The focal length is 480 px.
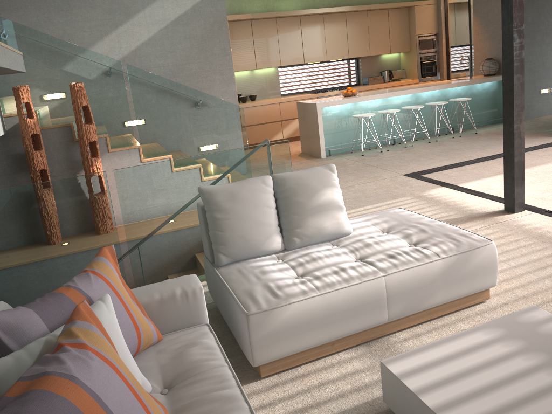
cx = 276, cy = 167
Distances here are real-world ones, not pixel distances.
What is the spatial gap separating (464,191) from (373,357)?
10.3ft

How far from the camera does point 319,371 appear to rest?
2.46 m

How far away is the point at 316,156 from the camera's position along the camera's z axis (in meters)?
7.92

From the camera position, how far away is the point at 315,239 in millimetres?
3093

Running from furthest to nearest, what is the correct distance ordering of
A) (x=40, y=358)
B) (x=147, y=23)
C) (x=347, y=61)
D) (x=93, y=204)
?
(x=347, y=61)
(x=147, y=23)
(x=93, y=204)
(x=40, y=358)

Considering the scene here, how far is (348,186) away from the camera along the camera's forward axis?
5892 mm

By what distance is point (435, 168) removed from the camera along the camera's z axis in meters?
6.28

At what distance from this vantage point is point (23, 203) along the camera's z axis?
10.3 ft

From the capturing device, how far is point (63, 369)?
4.23ft

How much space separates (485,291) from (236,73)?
764cm

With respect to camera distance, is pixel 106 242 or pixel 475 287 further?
pixel 106 242

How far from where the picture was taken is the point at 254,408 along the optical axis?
2240 mm

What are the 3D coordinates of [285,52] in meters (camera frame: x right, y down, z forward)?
(0.19, -2.32, 9.64)

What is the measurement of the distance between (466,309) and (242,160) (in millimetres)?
1835

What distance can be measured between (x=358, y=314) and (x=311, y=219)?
73 cm

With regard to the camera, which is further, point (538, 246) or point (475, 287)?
point (538, 246)

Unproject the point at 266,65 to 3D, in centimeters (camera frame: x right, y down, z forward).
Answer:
(-20, -203, 954)

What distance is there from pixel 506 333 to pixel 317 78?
8.83 metres

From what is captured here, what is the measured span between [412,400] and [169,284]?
120 centimetres

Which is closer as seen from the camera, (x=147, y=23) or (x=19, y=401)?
(x=19, y=401)

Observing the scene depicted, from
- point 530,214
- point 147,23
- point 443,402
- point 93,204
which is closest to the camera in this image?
point 443,402

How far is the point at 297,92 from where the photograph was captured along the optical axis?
1042cm

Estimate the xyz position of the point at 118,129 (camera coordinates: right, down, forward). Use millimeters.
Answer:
(-1754, -422, 5299)
